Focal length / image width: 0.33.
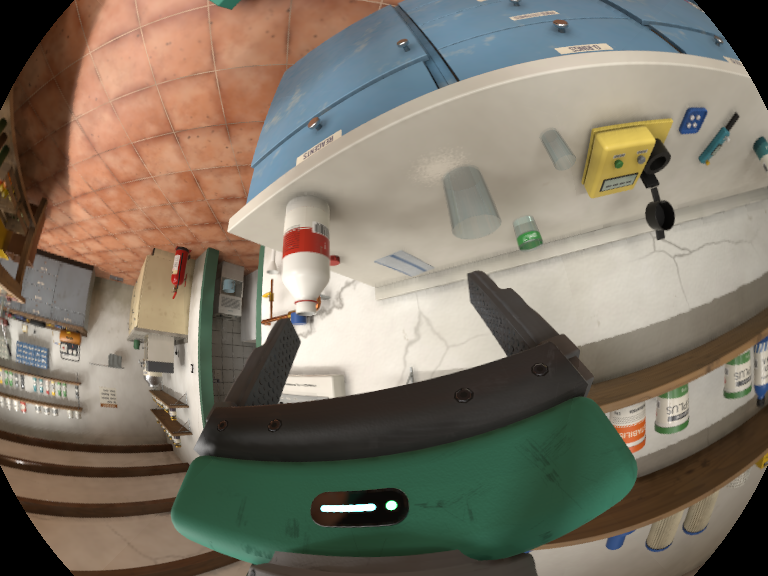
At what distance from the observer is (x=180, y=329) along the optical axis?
202.0cm

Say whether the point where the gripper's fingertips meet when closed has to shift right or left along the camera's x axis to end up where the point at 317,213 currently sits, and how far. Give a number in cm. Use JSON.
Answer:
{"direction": "left", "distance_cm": 10.7}

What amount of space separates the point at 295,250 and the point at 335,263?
11.83 inches

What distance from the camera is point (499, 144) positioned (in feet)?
1.035

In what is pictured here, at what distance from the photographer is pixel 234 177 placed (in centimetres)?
135.2

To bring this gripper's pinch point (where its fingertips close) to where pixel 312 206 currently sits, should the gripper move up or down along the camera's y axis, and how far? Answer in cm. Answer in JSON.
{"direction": "up", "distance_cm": 14.9}

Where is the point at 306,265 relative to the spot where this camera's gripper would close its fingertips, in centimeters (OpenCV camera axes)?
(-11.2, -4.7, 21.2)

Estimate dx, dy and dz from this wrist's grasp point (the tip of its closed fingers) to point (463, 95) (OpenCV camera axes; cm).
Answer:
(9.9, -24.6, 8.5)

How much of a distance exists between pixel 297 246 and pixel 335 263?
0.299 metres

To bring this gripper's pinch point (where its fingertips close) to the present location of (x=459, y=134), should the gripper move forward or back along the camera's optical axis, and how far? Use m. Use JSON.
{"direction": "forward", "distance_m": 0.149}

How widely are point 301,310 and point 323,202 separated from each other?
18.9 cm

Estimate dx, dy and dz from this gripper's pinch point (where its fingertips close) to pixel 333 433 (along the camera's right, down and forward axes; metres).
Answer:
(-0.009, 0.021, -0.099)

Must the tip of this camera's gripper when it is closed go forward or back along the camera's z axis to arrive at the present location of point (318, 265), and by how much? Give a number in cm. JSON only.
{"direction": "forward", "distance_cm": 22.3}

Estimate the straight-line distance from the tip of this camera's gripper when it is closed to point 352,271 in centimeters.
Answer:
64.3

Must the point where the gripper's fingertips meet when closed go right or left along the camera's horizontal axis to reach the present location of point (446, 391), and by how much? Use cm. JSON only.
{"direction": "right", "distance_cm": 1.8}

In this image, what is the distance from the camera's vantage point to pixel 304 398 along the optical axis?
3.155ft

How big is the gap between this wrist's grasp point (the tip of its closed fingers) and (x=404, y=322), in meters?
0.762

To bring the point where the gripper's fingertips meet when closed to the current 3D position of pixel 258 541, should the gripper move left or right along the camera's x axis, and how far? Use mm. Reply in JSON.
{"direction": "left", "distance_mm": 22}

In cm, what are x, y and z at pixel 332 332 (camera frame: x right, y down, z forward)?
(-22.0, 19.0, 106.2)

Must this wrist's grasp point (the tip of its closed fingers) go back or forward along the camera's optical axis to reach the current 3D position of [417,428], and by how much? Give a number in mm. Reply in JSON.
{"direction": "back", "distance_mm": 102}
